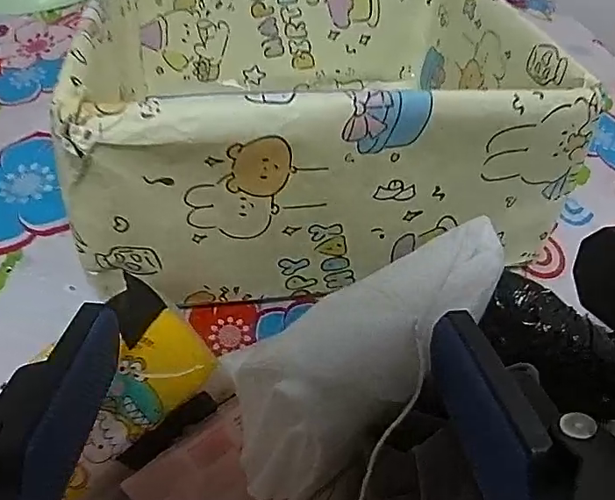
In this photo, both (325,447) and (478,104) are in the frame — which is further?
(478,104)

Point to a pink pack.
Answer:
(196, 489)

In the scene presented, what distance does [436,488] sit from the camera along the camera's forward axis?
4.08 inches

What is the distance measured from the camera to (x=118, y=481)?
0.144 meters

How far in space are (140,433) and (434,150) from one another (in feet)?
0.412

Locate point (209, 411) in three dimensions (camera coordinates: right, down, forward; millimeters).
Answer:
(-29, 50, 159)

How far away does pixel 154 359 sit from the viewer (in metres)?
0.148

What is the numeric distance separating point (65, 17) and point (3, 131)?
0.180m

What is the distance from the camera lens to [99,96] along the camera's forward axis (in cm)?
17.2

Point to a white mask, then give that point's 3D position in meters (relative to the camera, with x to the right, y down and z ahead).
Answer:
(354,347), at (0.010, 0.021, 0.115)

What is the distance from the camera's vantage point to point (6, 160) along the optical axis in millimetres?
266

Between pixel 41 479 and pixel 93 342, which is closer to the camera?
pixel 41 479

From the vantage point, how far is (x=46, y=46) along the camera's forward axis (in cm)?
36.1

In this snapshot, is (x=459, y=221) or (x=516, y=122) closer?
(x=516, y=122)

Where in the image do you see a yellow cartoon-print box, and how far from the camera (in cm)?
[328, 172], 16.6 cm

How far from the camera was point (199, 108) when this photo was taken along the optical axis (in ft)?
0.465

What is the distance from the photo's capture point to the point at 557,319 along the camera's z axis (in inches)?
6.78

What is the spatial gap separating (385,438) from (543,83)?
0.163 m

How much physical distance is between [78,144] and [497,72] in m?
0.191

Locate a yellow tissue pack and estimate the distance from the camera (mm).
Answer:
(161, 356), 148 mm

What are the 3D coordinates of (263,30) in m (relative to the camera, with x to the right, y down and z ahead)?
(-0.023, -0.118, 0.273)
